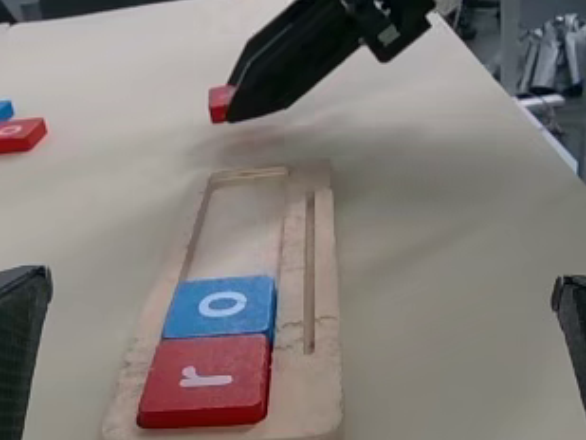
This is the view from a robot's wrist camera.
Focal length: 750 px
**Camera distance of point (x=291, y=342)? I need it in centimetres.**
About 20.3 cm

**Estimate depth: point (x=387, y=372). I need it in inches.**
About 8.0 in

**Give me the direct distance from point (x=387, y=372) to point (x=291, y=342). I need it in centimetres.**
About 2.7 cm

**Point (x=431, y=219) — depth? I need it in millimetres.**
About 280 mm

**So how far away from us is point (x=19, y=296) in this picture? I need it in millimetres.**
About 88 mm

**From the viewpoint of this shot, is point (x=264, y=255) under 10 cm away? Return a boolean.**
False

